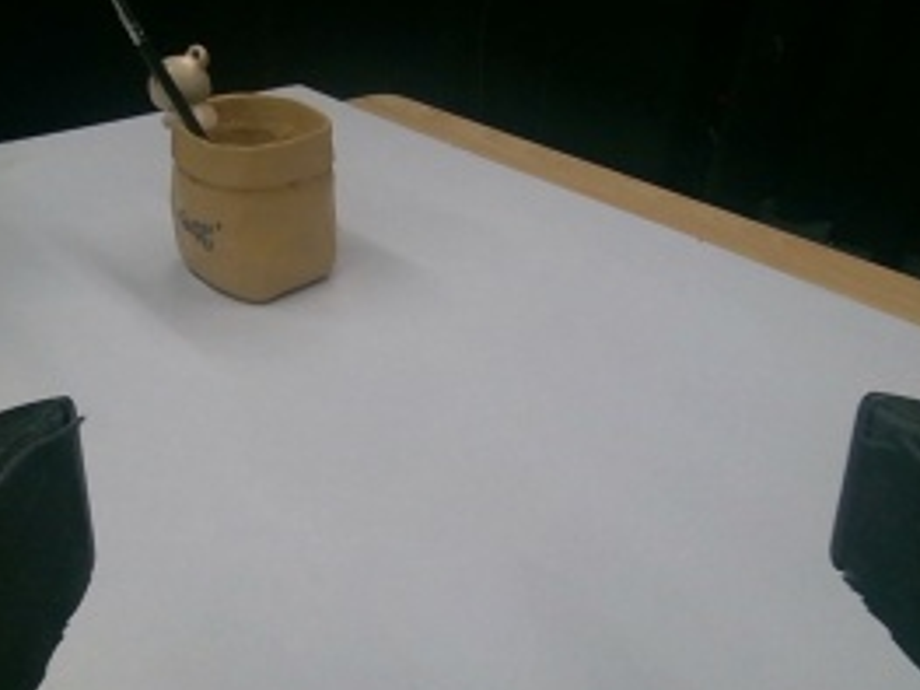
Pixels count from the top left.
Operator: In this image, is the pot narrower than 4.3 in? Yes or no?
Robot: Yes
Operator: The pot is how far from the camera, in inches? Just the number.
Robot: 13.2
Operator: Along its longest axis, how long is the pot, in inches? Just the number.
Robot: 4.2
